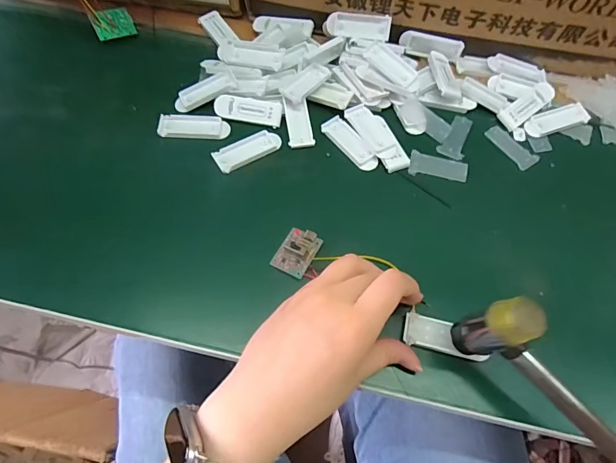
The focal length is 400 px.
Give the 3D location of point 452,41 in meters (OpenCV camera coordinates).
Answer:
(0.134, -0.176, 0.375)

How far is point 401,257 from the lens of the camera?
310mm

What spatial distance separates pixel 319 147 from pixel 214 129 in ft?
0.295

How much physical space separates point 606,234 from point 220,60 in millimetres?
358

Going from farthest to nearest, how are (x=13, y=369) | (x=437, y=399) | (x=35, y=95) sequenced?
(x=13, y=369) → (x=35, y=95) → (x=437, y=399)

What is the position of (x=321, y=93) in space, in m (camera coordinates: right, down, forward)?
(0.012, -0.123, 0.361)

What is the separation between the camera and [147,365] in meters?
0.446

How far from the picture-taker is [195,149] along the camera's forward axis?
13.02 inches

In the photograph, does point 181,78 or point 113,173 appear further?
point 181,78

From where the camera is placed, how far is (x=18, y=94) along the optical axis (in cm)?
34.8

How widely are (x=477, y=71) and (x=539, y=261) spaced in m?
0.191

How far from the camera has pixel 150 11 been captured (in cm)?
39.5

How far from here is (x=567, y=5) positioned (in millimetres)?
328

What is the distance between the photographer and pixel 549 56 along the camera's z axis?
37.8 centimetres

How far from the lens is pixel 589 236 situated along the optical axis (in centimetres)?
32.1

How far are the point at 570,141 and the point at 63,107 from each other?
443mm

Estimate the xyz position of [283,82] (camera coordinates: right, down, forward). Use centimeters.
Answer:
(-2.2, -13.0, 35.3)

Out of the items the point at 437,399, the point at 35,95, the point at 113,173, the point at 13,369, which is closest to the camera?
the point at 437,399

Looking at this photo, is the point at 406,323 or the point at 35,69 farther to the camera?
the point at 35,69

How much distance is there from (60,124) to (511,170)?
1.241 ft

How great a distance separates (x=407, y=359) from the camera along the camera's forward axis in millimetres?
258

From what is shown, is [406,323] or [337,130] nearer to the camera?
[406,323]

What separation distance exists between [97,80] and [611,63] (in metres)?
0.464
